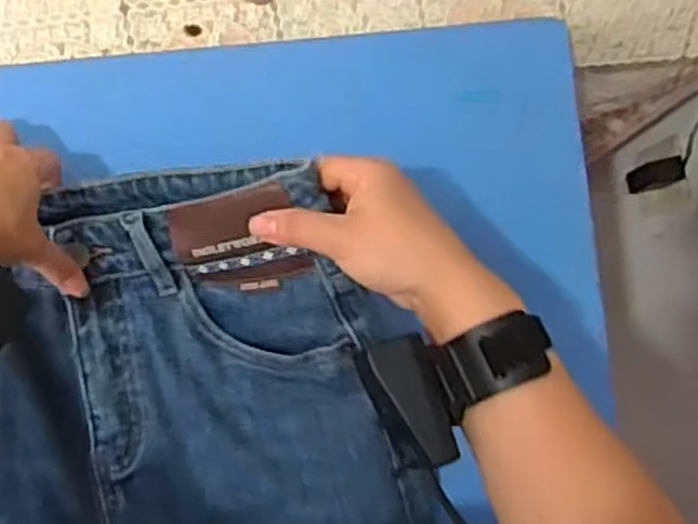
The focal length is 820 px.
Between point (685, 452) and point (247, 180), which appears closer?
point (247, 180)

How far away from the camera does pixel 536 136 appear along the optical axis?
638 millimetres

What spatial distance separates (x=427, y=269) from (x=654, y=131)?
2.426ft

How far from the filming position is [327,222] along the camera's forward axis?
0.451 metres

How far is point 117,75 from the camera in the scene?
1.936ft

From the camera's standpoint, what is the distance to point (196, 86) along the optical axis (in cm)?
60.6

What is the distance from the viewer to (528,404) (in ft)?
1.371

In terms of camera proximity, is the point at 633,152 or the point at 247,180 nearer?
the point at 247,180

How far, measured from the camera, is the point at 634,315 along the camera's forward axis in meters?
1.179

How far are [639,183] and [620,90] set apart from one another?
24.5cm

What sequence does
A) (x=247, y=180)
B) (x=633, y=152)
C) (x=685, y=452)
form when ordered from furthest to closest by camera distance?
(x=633, y=152) → (x=685, y=452) → (x=247, y=180)

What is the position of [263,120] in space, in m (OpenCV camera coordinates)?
(-0.065, -0.101, 0.613)

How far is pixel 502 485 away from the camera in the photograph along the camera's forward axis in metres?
0.422

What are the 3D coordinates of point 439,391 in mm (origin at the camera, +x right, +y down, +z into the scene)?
(45, 67, 423)

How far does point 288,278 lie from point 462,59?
0.252m

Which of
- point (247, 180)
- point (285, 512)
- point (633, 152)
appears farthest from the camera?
point (633, 152)

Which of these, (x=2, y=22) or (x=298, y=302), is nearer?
(x=298, y=302)

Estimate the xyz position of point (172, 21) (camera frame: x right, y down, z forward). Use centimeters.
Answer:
(-12.9, -17.1, 60.3)

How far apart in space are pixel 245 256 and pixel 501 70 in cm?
27.1

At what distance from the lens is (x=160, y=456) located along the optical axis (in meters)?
0.526

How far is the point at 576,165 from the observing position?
637 mm

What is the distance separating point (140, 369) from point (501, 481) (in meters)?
0.236

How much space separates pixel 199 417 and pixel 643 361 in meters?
0.684
